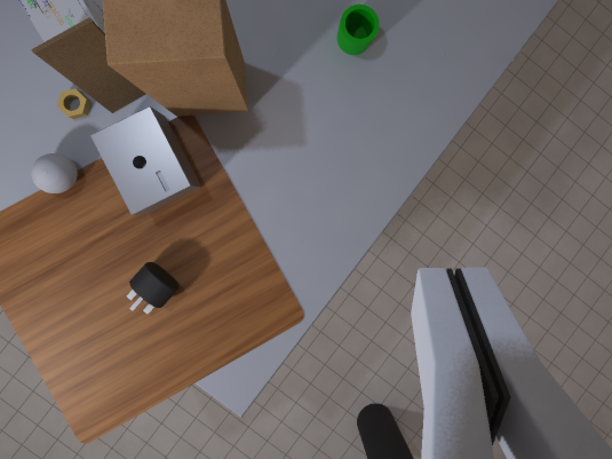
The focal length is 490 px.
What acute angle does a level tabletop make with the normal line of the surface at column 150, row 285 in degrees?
89 deg
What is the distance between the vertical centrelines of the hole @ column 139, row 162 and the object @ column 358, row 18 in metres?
0.25 metres
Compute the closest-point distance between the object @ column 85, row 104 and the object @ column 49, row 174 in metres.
0.04 metres
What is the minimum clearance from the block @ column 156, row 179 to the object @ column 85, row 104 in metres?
0.04 metres
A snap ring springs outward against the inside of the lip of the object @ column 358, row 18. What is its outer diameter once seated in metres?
0.03 metres
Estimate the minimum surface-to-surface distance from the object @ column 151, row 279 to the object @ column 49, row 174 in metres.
0.11 metres
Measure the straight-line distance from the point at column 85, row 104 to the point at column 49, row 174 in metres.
0.08 metres
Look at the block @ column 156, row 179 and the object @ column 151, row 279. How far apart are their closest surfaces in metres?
0.05 metres
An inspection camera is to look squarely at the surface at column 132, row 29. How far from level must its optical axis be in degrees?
90 deg
